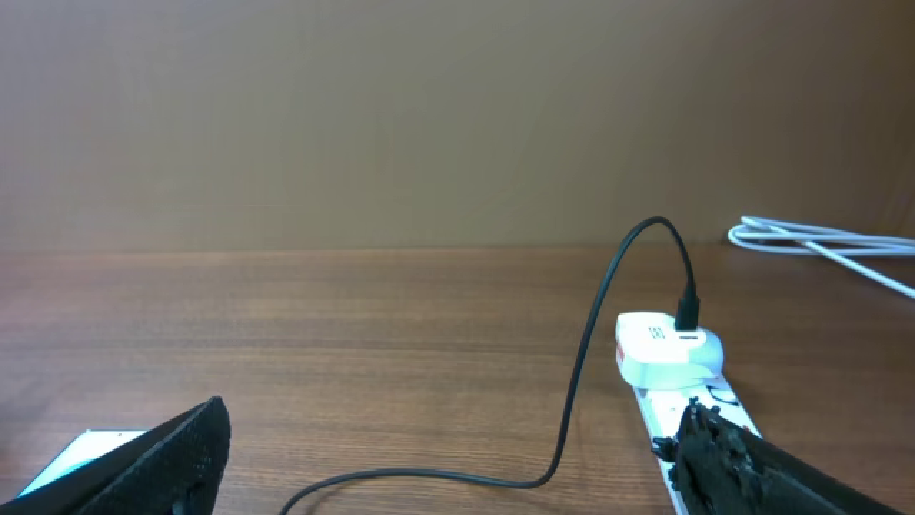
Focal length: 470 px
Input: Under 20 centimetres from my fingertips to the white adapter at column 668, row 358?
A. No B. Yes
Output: A
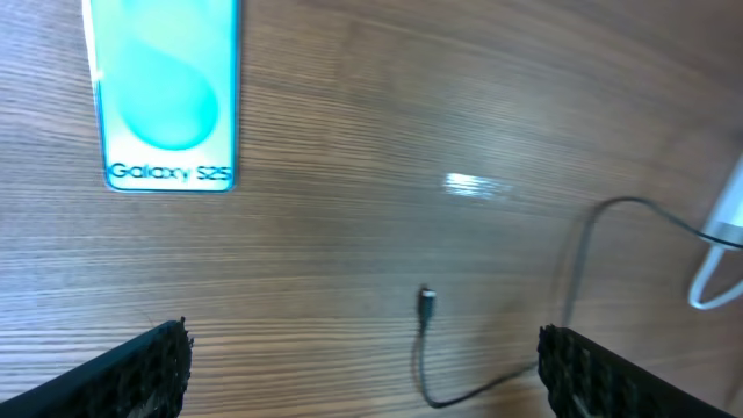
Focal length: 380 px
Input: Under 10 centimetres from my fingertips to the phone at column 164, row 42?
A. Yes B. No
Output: B
